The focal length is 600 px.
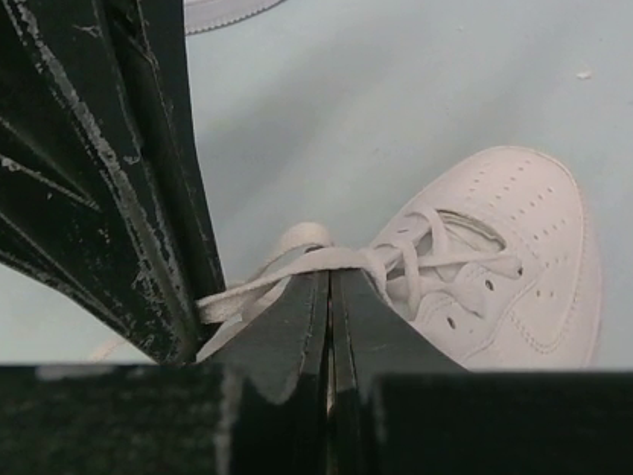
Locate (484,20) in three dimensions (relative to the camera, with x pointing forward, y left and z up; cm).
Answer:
(40.6, -11.9, 15.3)

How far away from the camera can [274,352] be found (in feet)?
0.286

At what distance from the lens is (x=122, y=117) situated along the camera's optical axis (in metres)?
0.108

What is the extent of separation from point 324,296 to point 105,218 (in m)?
0.045

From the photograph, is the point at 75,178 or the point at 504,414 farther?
the point at 75,178

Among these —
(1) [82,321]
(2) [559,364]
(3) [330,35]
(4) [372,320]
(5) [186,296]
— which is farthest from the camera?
(3) [330,35]

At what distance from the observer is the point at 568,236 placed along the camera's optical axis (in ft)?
0.747

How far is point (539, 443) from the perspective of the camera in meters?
0.032

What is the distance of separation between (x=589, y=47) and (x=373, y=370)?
373 millimetres

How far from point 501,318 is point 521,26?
279 millimetres

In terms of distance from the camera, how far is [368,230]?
11.96 inches

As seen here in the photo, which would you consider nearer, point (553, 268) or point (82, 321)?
point (553, 268)

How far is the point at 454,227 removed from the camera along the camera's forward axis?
0.211 meters

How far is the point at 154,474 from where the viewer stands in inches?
1.27

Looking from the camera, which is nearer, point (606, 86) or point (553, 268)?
point (553, 268)

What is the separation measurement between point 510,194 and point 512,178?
1.0 centimetres

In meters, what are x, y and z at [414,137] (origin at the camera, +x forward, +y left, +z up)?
(0.342, -0.057, 0.058)

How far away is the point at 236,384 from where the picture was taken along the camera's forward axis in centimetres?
3.8

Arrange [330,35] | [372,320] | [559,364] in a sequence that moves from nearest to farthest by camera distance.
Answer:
[372,320] < [559,364] < [330,35]

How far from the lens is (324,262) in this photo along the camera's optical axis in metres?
0.131

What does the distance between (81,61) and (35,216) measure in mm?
39

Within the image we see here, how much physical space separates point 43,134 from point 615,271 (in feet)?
0.836

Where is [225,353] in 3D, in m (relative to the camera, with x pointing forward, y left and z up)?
(0.087, 0.013, -0.017)
